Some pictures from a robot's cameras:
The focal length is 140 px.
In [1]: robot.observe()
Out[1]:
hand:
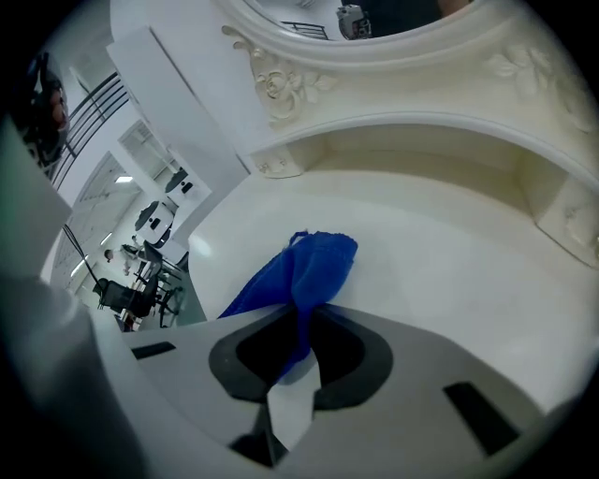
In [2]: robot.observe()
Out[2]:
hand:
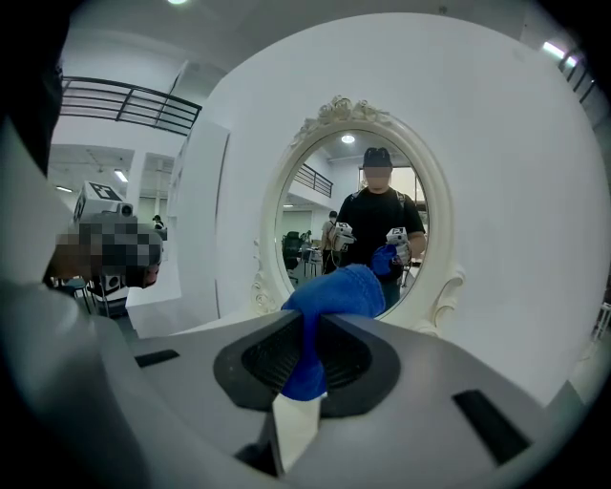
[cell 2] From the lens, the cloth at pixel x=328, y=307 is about 99 millimeters away.
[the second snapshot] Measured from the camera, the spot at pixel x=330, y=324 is 85 millimeters away.
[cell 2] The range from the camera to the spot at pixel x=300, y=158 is 437 millimeters.
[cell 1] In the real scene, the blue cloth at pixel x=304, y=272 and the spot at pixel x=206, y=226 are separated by 395 millimeters, point to point.
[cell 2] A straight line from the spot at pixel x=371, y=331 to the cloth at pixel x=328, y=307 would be 36 millimeters long.
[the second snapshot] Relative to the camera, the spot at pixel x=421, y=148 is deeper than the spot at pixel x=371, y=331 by 154 millimeters.
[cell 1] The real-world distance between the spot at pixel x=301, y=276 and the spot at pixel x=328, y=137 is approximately 317 millimeters.
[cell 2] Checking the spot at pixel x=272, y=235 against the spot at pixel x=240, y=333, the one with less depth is the spot at pixel x=240, y=333.
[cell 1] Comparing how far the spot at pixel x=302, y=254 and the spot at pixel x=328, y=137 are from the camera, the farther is the spot at pixel x=328, y=137.
